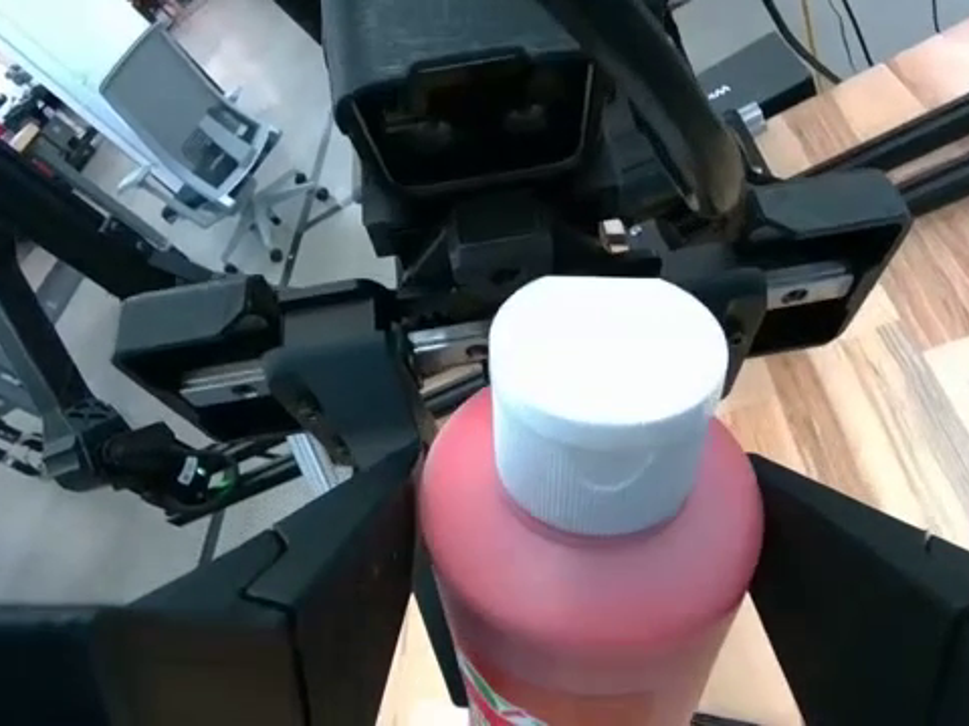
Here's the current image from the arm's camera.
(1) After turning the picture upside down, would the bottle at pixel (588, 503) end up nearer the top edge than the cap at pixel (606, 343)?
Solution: yes
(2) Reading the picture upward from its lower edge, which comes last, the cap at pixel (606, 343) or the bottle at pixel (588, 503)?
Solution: the cap
